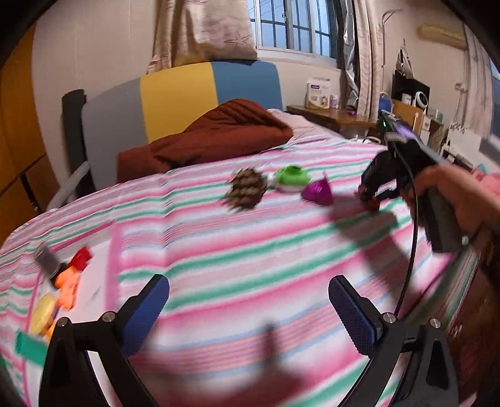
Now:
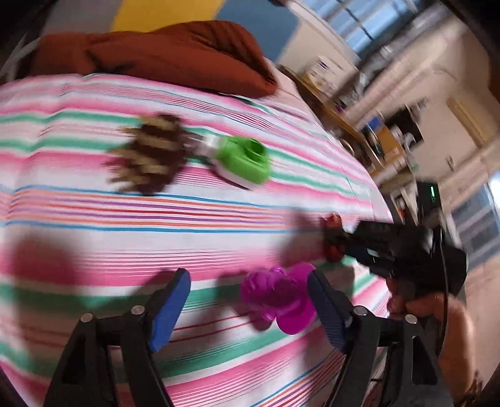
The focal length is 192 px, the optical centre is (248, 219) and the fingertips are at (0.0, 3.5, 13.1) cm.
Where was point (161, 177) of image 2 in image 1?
[256, 196]
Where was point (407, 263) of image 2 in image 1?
[401, 166]
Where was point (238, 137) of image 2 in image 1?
[284, 169]
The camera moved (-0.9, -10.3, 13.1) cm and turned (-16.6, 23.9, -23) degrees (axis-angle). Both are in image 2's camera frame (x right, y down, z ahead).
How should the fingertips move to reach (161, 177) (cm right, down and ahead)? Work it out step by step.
Same point in image 1: (256, 196)
Lens distortion: too large to triangulate
Estimated depth ≈ 13.0 cm
Right of the camera ≈ -6.4 cm
Down from the camera ≈ -3.0 cm
Offset = (right, down, depth) - fingertips = (-6.4, -3.0, 13.0) - (0.0, 3.5, 13.1) = (-6.4, -6.5, -0.1) cm
Would closing now pinch that exact spot? no
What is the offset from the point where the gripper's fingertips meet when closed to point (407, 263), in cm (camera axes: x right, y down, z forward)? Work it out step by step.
Same point in image 1: (401, 166)
Lens distortion: noticeable, but triangulation still works here
Without the rotation = (401, 166) rotated by (16.6, -23.9, 23) degrees = (322, 163)
Shift in y = 163 - 263 = -100 px
Pixels from centre = 163 - 219 = -56 px
Depth = (focal length · move down - pixels from centre · move ahead) / shift = (192 · (-10.3) - (-56) · 13.1) / (-100) = (-1977.6 - (-733.6)) / (-100) = -1244 / (-100) = 12.4 cm
Right of the camera ≈ 14.1 cm
Down from the camera ≈ 4.0 cm
Offset = (right, down, depth) - fingertips = (14.1, 4.0, 12.4) - (0.0, 3.5, 13.1) = (14.1, 0.5, -0.7) cm
Would closing now pinch that exact spot? no
